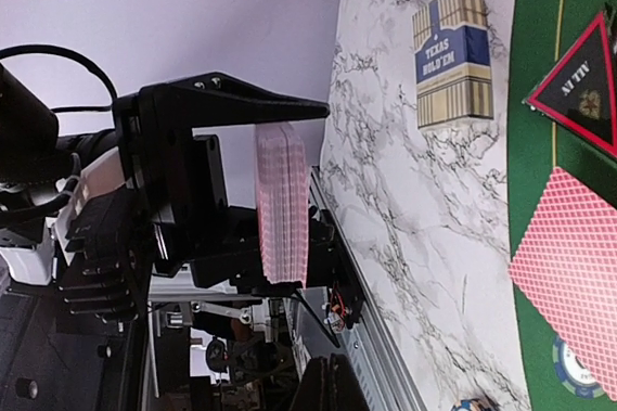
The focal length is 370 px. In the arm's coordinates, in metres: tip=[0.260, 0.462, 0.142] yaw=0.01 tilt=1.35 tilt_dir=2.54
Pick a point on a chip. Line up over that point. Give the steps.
Chip: pixel (576, 377)
Going straight down, the gripper lands at: (588, 314)
Offset right in the picture ≈ -0.007 m
Offset up in the picture ≈ -0.032 m
Picture right, in the arm's axes = (cos(yaw), sin(yaw)) = (cos(0.01), sin(0.01)) = (1.000, 0.010)
Picture up, in the arm's axes = (-sin(yaw), cos(yaw)) = (-0.010, 1.000)
Move = offset right × picture right + offset up × picture up = -0.007 × (1.000, 0.010) + (-0.032) × (-0.010, 1.000) = (-0.007, -0.032) m
Goal = tip + move = (0.260, 0.462) + (-0.007, -0.032) = (0.253, 0.430) m
Distance to move = √((-0.007)² + (-0.032)²) = 0.033 m
Lined up before the move (within 0.02 m)? 0.033 ≥ 0.02, so no
